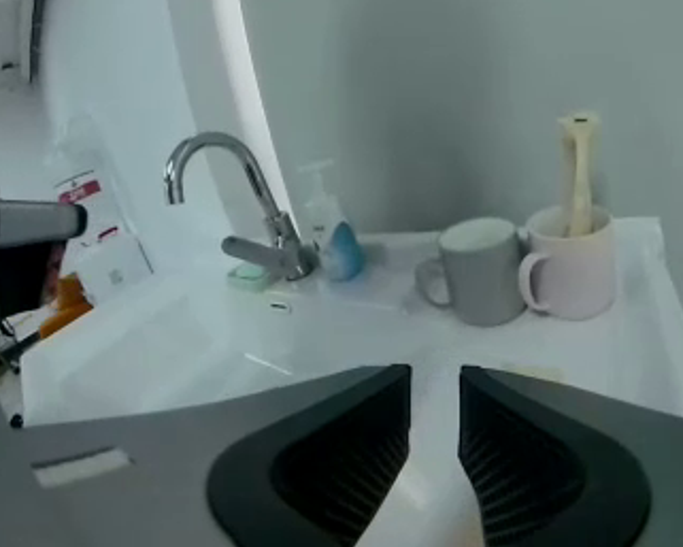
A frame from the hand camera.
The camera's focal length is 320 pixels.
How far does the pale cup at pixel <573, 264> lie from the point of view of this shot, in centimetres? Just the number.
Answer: 22.7
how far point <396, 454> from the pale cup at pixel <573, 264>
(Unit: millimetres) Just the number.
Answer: 224
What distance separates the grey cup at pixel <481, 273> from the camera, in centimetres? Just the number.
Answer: 27.6
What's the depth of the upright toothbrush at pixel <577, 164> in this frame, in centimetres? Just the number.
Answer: 23.0
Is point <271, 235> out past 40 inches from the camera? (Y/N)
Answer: N
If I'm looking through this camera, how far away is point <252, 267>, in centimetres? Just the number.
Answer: 59.3
